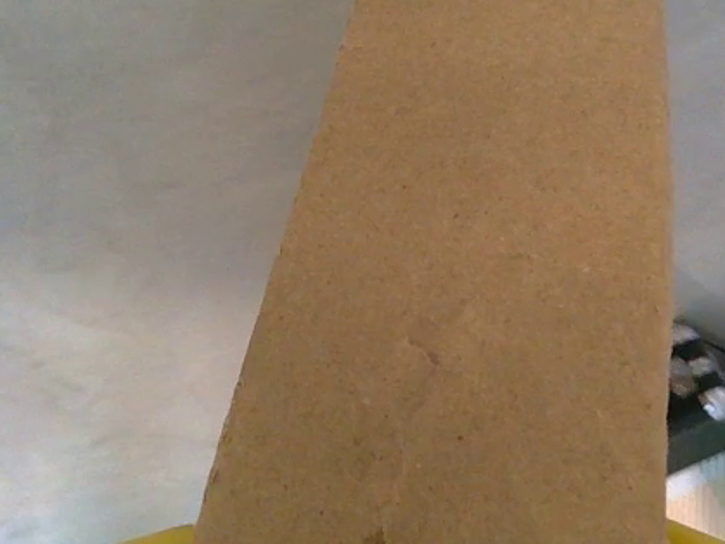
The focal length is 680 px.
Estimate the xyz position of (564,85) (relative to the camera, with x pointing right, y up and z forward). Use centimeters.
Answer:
(2.8, 2.6, 9.3)

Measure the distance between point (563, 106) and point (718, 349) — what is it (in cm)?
42.3

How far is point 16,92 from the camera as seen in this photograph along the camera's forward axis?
0.15m

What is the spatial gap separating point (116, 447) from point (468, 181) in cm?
29.8

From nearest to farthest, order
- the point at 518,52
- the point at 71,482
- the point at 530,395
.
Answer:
the point at 530,395
the point at 518,52
the point at 71,482

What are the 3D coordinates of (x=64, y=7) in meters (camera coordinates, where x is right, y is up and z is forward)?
(-0.059, 0.053, 0.140)

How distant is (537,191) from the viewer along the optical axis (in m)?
0.09

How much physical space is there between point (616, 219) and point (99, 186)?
0.14 meters

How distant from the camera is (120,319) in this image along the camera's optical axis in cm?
24.1

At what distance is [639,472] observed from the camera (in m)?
0.07

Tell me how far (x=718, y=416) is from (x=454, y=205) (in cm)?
38.0

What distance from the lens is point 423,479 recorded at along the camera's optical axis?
0.07 m

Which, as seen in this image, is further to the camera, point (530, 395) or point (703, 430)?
point (703, 430)

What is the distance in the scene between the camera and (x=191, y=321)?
25.6 centimetres

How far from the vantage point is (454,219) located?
0.09 m

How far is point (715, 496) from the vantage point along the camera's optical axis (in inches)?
24.50

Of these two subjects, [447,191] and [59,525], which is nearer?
[447,191]

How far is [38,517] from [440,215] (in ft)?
1.27

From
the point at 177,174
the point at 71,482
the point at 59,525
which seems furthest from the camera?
the point at 59,525

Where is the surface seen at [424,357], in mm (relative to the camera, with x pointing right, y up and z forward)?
(7, -10, 77)

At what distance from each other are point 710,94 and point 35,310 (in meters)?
0.24

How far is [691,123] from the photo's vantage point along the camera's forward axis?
241 millimetres

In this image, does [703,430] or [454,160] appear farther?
[703,430]
